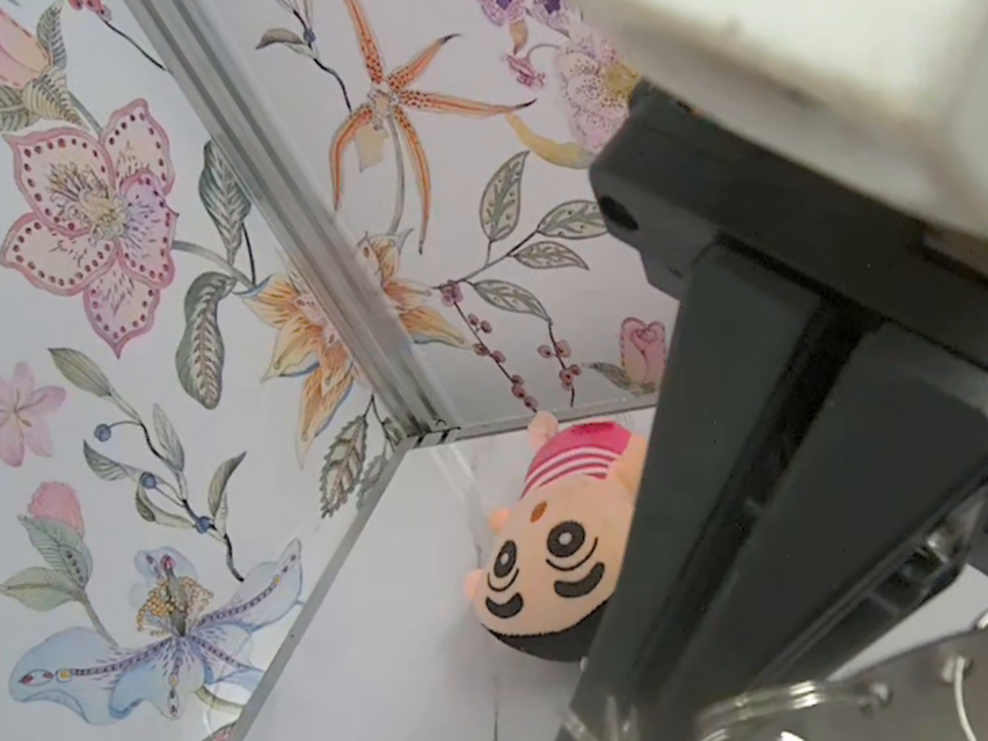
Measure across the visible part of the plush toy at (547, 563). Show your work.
True size ≈ 15.7 cm
Edge pixels: (518, 647), (598, 421)
Size in the image = √((598 − 518)² + (647 − 421)²) = 240 px
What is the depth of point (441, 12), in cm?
68.0
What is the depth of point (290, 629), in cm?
75.9
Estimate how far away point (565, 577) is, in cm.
52.1
